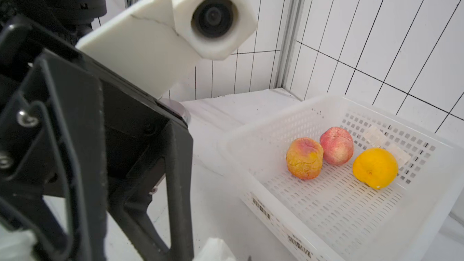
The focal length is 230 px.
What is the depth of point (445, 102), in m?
0.425
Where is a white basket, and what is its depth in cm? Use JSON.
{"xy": [359, 233], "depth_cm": 37.5}
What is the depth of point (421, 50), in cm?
44.7
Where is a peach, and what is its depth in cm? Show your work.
Pixel: (304, 154)
Opposite edges: (298, 177), (311, 139)
Apparent span = sqrt((311 - 298)^2 + (177 - 139)^2) = 40 px
Real span ≈ 7.3 cm
Depth = focal length * real span / apparent span = 230 * 7.3 / 40 = 42.0 cm
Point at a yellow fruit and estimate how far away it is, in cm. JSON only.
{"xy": [375, 167], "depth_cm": 42.4}
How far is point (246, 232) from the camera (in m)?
0.365
